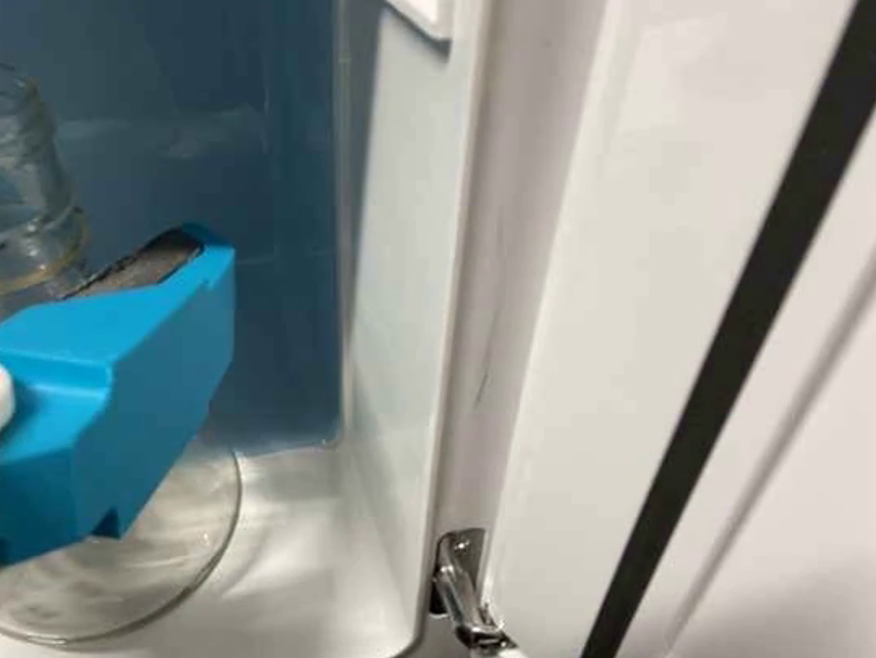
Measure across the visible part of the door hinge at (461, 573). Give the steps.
Actual size ≈ 2.8 cm
Edge pixels: (451, 532), (482, 651)
Size in the image = sqrt((482 - 451)^2 + (651 - 532)^2) = 123 px
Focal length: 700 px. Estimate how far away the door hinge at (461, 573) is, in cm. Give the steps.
Depth = focal length * actual size / size in the image = 700 * 2.8 / 123 = 15.9 cm
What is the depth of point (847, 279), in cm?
7.8
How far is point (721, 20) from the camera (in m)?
0.079
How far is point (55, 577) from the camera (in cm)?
21.0
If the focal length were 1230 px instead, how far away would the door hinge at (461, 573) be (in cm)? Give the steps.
Depth = focal length * actual size / size in the image = 1230 * 2.8 / 123 = 28.0 cm
